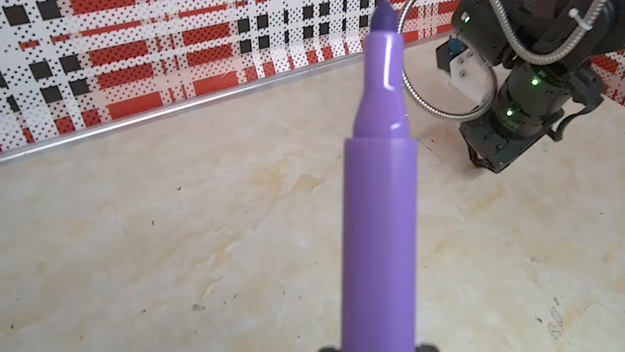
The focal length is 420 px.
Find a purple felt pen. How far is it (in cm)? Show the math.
Pixel: (378, 151)
Edges: (343, 255), (415, 256)
Size in the image = sqrt((415 - 343)^2 + (256 - 255)^2) = 72 px
Real size ≈ 1.3 cm
Depth = focal length * real size / size in the image = 420 * 1.3 / 72 = 7.6 cm
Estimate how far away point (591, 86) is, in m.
0.348
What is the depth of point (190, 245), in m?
0.416
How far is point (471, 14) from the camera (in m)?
0.384
